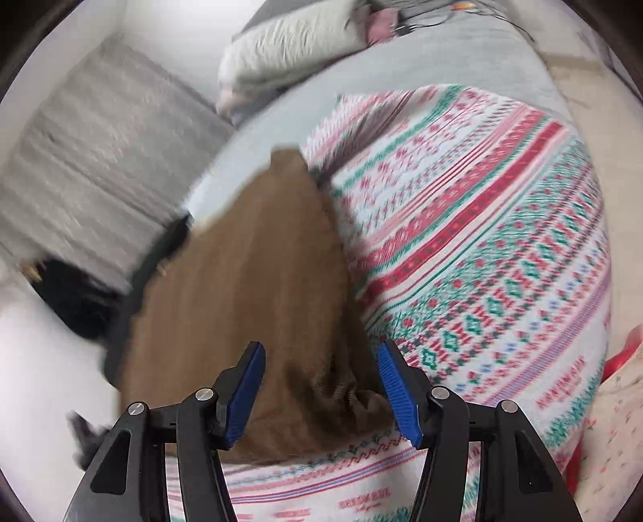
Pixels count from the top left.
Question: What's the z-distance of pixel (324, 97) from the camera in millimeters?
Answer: about 573 millimeters

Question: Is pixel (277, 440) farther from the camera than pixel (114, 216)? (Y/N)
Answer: N

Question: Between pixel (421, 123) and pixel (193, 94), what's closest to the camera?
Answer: pixel (421, 123)

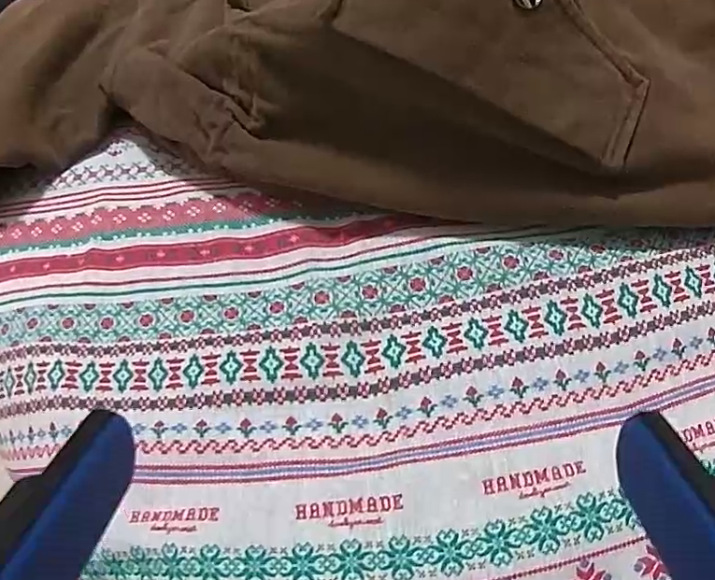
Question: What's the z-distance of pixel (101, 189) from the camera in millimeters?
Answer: about 296 millimeters

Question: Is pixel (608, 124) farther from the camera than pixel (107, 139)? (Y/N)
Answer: N

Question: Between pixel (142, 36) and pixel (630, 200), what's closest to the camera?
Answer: pixel (630, 200)

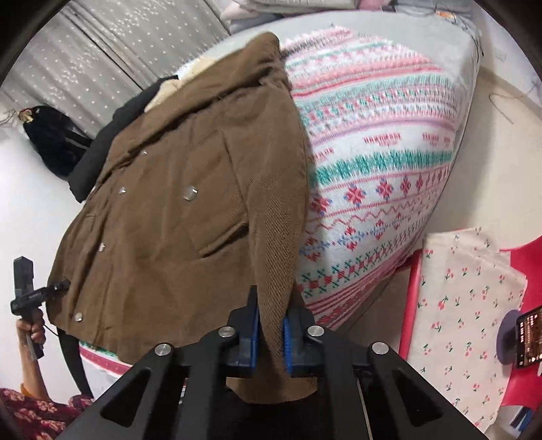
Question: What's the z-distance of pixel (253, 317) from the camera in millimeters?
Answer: about 90 millimeters

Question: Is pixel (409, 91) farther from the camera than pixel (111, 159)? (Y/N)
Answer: N

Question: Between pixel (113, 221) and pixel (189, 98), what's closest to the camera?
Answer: pixel (113, 221)

